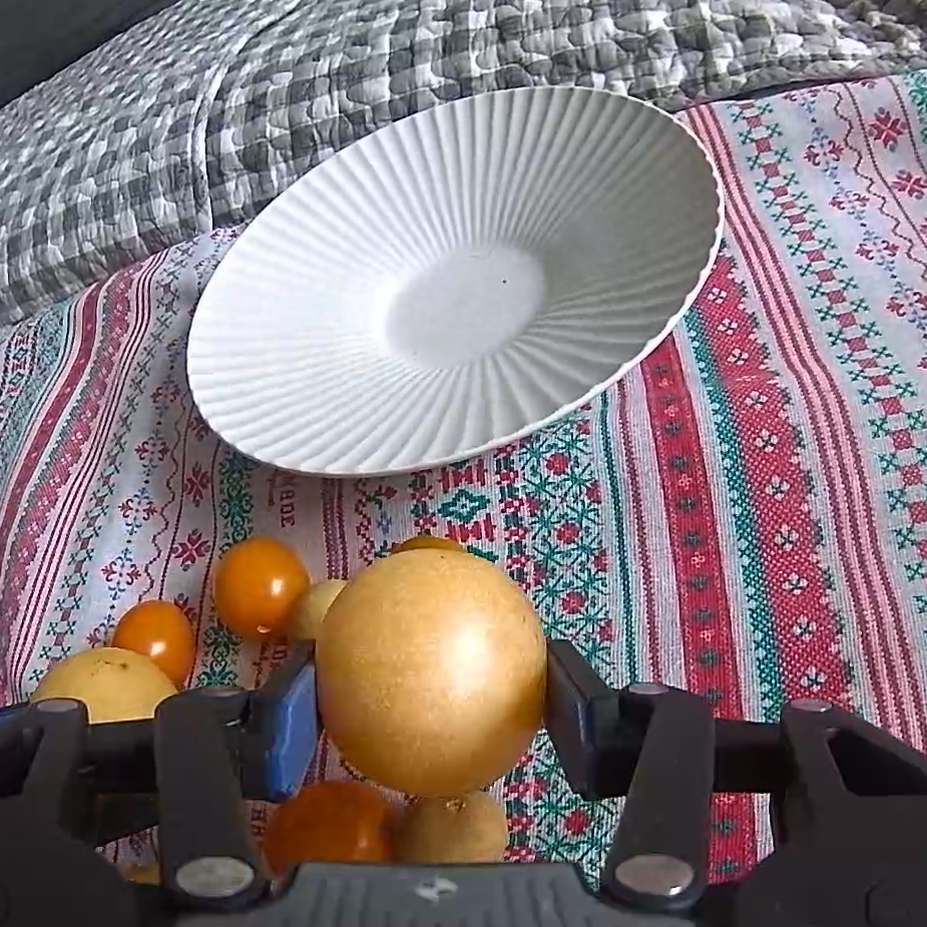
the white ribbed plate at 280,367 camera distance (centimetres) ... 28.1
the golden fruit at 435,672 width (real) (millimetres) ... 40
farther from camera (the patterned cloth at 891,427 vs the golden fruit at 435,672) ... patterned cloth
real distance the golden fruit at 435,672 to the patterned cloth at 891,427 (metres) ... 0.158
